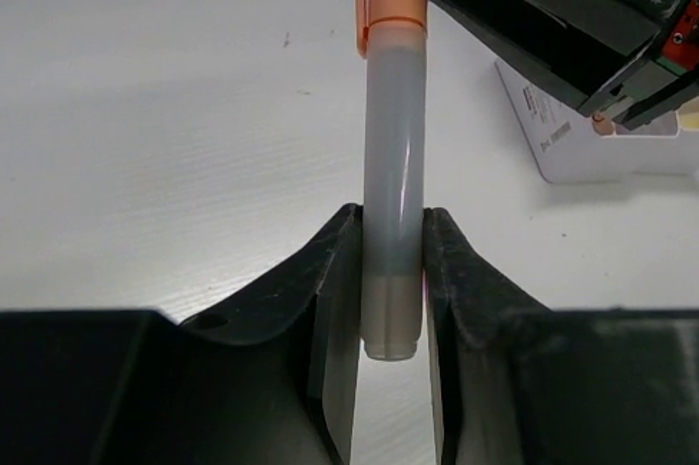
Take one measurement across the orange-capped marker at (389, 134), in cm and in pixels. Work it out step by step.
Physical size ≈ 1.4 cm
Opposite edges: (365, 134), (424, 134)
Apparent size = 424 - 365 = 59 px
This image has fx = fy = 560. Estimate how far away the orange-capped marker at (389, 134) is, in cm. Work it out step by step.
Distance from the camera = focal length × physical size / apparent size = 560 × 1.4 / 59 = 13.3 cm
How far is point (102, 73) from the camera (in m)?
0.37
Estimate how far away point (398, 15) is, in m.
0.14
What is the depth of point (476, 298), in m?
0.09
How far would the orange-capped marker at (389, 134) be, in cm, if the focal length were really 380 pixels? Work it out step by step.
Distance from the camera = focal length × physical size / apparent size = 380 × 1.4 / 59 = 9.0 cm
